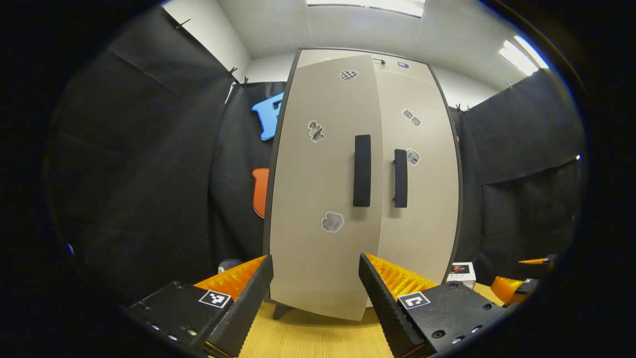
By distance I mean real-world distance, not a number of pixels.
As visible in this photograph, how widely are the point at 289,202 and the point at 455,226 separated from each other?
41.6 cm

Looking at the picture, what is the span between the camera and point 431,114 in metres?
0.381

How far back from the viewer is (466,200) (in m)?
0.777

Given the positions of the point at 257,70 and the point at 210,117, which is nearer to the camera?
the point at 210,117

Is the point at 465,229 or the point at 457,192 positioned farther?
the point at 465,229

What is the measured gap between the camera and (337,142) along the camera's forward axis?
33.4 centimetres

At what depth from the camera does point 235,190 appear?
2.935 ft

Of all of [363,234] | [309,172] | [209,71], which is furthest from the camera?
[209,71]

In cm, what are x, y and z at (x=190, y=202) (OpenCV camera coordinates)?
(-63.1, 13.4, 70.9)

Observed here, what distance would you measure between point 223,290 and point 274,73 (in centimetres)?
217.2

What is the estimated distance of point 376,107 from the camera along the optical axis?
31.2cm

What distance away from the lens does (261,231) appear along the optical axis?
0.882 m

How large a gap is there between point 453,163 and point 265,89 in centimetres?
121.7

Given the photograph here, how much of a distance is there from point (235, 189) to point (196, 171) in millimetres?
244

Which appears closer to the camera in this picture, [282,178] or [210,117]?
[282,178]

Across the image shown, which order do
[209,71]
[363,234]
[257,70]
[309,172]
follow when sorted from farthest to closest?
[257,70]
[209,71]
[309,172]
[363,234]

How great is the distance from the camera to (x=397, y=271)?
0.107 m

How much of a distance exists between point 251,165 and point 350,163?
2.547ft

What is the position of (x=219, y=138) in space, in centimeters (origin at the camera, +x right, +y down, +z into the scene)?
(-59.4, -27.6, 92.9)

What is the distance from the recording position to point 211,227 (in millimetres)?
822

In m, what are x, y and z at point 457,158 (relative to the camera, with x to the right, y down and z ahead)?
(0.367, -0.060, 0.360)

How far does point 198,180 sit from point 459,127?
1.645 m

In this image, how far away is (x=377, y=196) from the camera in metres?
0.286
